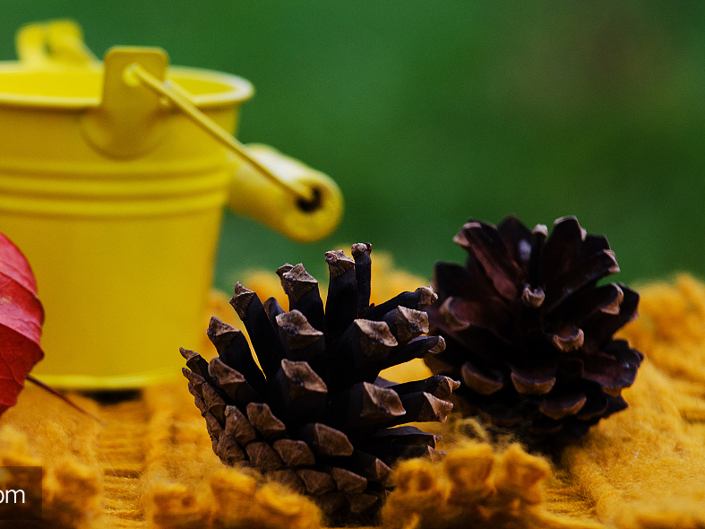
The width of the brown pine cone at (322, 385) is four centimetres.
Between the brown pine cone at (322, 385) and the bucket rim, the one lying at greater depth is the bucket rim.
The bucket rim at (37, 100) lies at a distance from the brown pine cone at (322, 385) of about ten centimetres.
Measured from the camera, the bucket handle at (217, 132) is thirty-two centimetres away.
